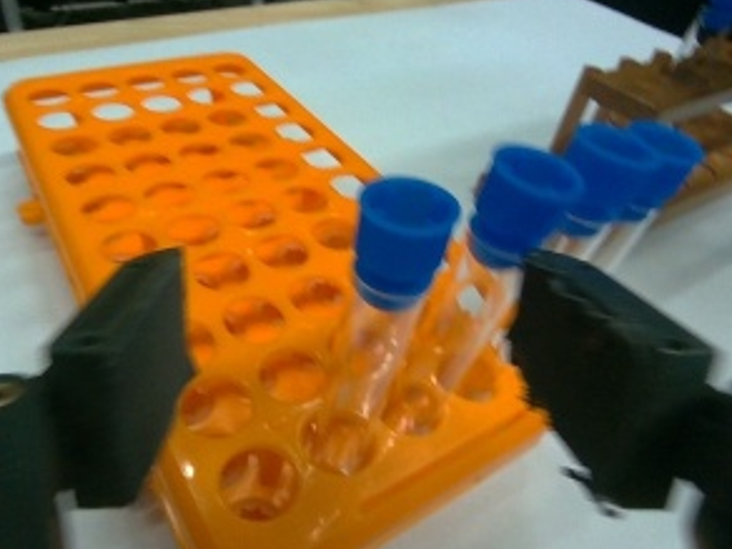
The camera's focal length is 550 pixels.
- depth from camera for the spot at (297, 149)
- 23.0 cm
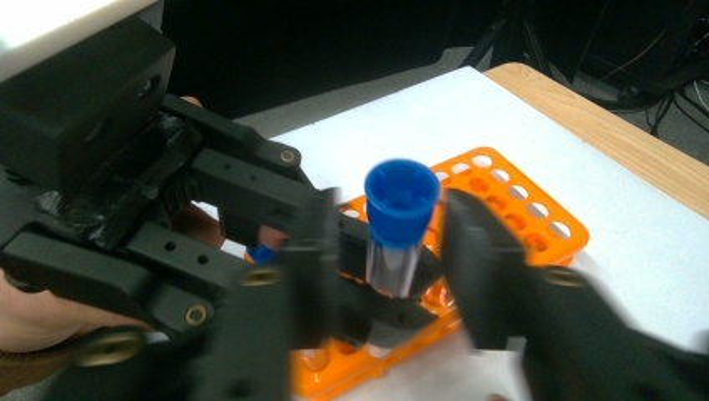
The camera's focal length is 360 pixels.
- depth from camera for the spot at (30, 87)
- 9.4 cm
